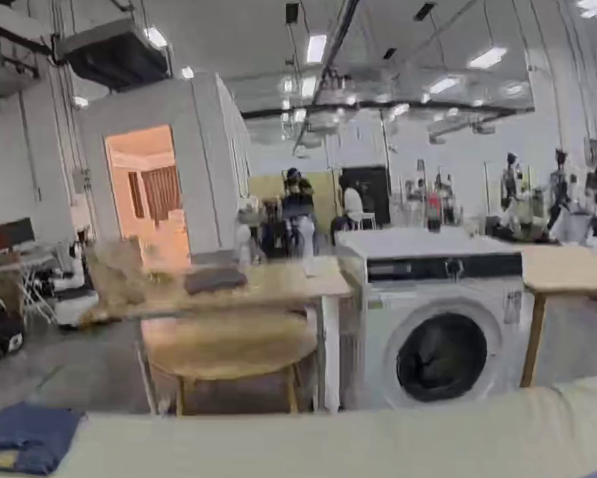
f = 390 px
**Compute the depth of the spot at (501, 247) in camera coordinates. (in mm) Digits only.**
1279

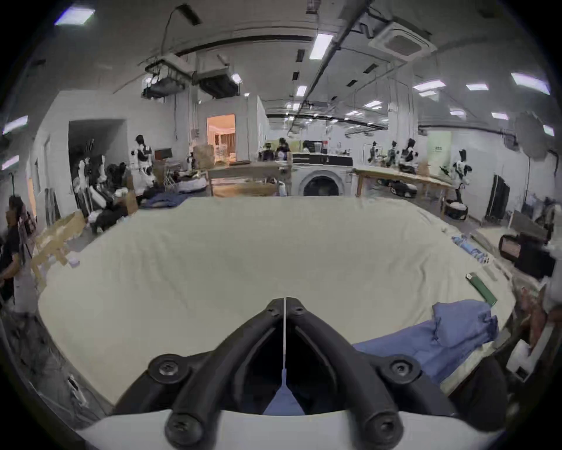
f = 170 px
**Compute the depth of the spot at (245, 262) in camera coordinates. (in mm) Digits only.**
441

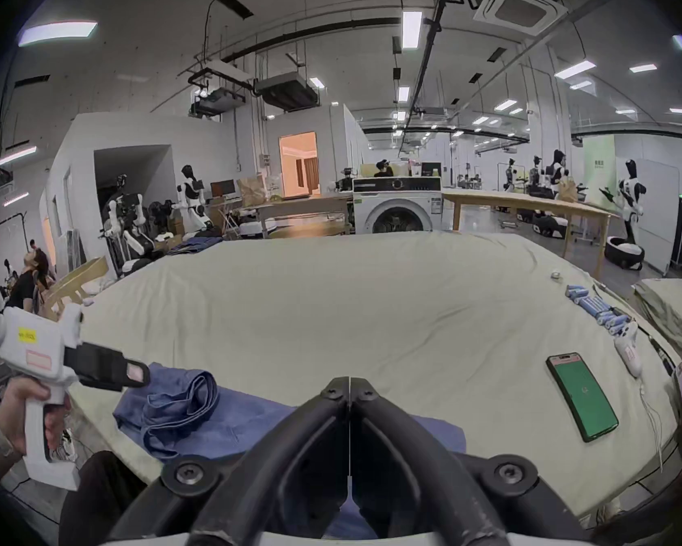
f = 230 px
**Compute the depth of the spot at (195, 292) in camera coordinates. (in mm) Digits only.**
615

